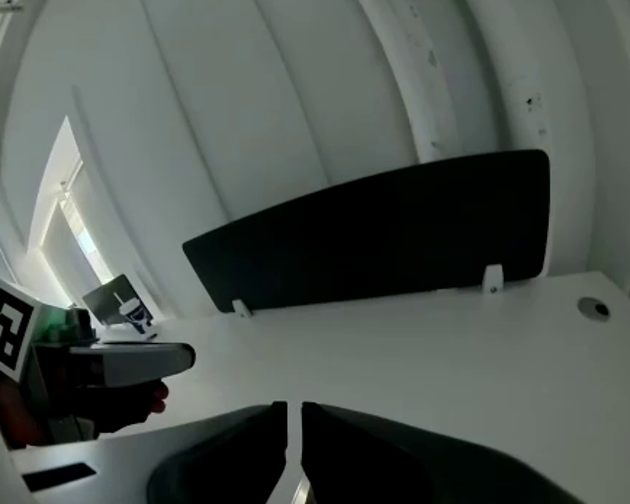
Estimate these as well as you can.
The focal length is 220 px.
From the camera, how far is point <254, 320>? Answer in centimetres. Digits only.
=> 55.7
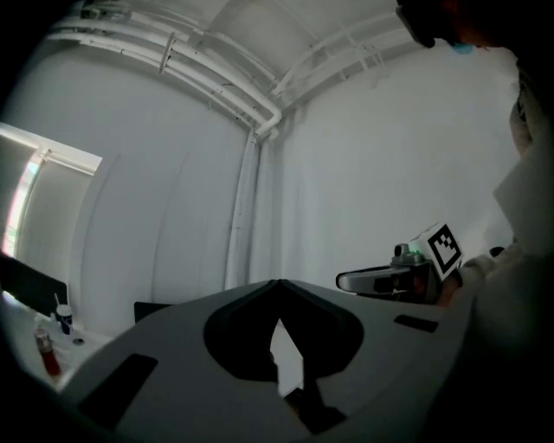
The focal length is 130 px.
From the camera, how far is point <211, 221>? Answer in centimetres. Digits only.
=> 93.8
